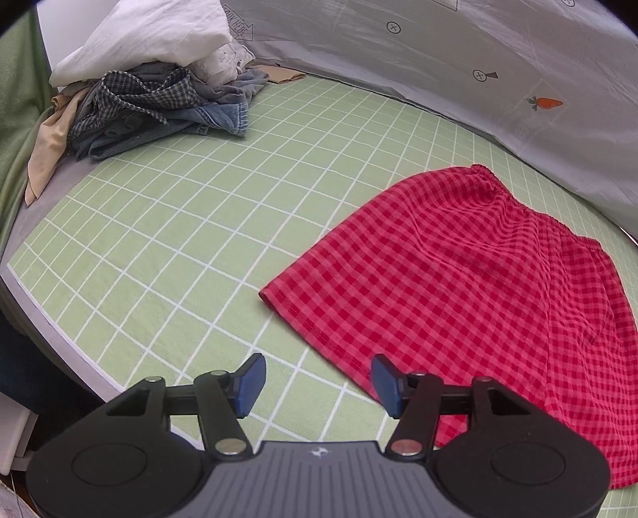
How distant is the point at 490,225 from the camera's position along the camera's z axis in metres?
0.302

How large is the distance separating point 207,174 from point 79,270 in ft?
0.596

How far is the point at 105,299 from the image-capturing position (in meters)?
0.217

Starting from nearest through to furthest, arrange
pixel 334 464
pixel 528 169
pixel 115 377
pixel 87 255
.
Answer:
pixel 334 464
pixel 115 377
pixel 87 255
pixel 528 169

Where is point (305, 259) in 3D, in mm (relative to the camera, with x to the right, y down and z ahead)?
(-11, -23, 246)

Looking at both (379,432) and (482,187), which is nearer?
(379,432)

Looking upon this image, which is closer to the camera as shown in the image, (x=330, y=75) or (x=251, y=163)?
(x=251, y=163)

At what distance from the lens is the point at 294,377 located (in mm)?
207

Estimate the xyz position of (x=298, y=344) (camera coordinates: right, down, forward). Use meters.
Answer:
(-0.015, 0.043, 0.220)

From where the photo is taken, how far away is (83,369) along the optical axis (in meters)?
0.182

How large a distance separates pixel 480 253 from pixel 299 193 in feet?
0.659

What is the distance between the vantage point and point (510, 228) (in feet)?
1.034

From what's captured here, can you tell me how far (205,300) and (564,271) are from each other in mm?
415

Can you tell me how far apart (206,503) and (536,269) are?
341mm

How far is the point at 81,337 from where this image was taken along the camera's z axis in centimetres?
19.6

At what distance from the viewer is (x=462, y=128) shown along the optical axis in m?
0.478

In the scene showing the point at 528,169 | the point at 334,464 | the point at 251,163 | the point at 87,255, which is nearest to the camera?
the point at 334,464

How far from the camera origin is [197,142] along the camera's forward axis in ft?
1.146

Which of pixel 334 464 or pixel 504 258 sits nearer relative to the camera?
pixel 334 464

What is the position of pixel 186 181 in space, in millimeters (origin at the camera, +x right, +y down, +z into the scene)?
(-153, -122, 304)

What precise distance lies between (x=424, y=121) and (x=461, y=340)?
42.7 centimetres

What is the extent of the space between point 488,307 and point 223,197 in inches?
11.44

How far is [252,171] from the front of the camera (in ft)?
1.055
